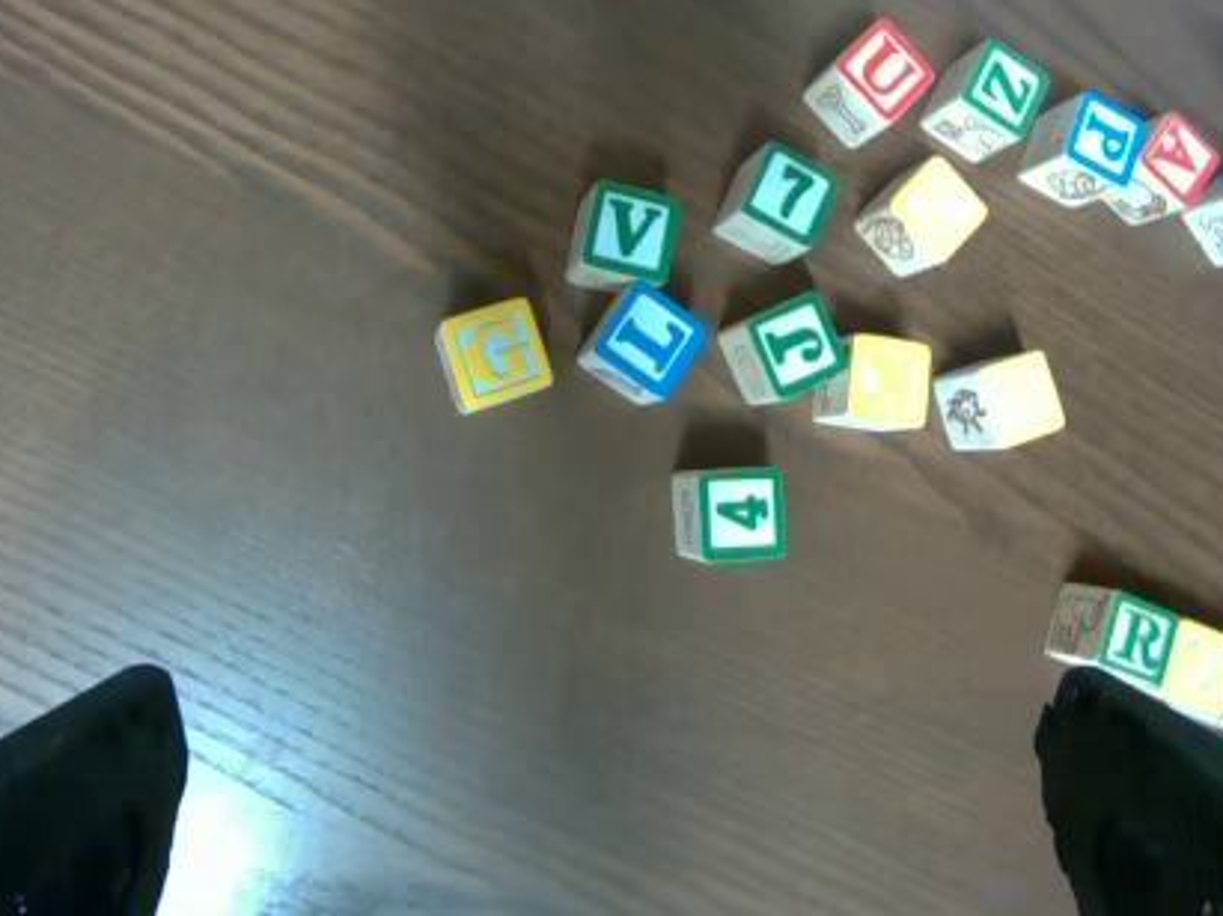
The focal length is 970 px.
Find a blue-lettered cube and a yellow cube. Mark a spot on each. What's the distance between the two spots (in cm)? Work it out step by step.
Blue-lettered cube: pixel (641, 352), depth: about 32.2 cm
Yellow cube: pixel (873, 397), depth: about 34.0 cm
Offset across the image: about 8.4 cm
Depth offset = 34.0 - 32.2 = 1.8 cm
Total distance = sqrt(offset across the image^2 + depth offset^2) = sqrt(8.4^2 + 1.8^2) = 8.6 cm
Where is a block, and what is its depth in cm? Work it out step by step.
Position in the image: (926, 215)
Edge pixels: (881, 259), (961, 179)
Apparent span = sqrt((961 - 881)^2 + (259 - 179)^2) = 113 px
Physical span: about 4.0 cm
Depth = focal length * physical span / apparent span = 970 * 4.0 / 113 = 34.3 cm
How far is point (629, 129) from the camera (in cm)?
36.1
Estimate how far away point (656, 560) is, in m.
0.348
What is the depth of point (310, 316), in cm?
32.9
